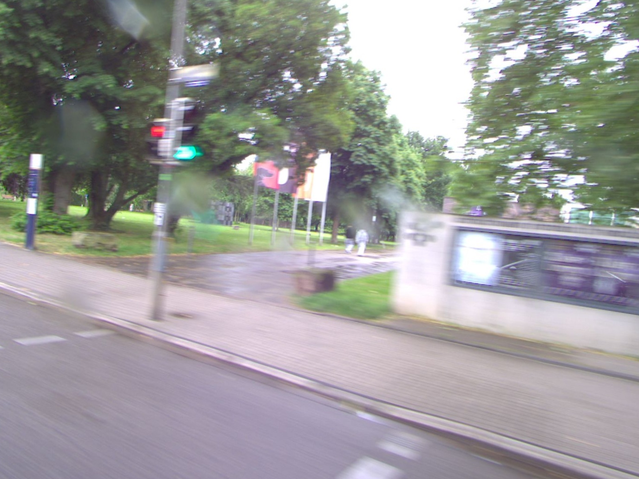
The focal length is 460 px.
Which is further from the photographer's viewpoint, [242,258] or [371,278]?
[242,258]

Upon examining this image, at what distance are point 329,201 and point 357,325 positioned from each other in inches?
1179

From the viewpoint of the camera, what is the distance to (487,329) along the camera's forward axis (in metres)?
7.66

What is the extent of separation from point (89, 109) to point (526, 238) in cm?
1473

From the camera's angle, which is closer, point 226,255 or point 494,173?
point 494,173

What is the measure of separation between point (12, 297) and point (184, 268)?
17.8ft

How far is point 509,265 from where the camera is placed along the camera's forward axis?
7.67 meters

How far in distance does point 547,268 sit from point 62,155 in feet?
48.6

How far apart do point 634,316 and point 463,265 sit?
248 cm

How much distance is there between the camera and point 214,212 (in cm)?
5191

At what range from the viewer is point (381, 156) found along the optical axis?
121 ft

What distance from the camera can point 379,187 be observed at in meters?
34.8

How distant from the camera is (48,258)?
11421 mm

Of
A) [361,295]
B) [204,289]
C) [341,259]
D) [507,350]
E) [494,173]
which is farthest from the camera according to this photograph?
[341,259]

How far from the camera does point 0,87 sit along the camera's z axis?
52.1ft

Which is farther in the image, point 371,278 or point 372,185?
point 372,185

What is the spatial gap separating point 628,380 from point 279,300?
5.77 m

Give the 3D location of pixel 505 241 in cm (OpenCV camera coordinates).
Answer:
(307, 3, 768)

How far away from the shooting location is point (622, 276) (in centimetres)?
692

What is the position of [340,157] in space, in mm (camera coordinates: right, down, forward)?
(1660, -6229, 36362)

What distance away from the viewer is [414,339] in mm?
7012

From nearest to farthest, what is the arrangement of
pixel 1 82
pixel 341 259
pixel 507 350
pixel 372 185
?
pixel 507 350, pixel 1 82, pixel 341 259, pixel 372 185

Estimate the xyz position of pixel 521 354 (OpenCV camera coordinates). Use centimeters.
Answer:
(282, 155, 651)
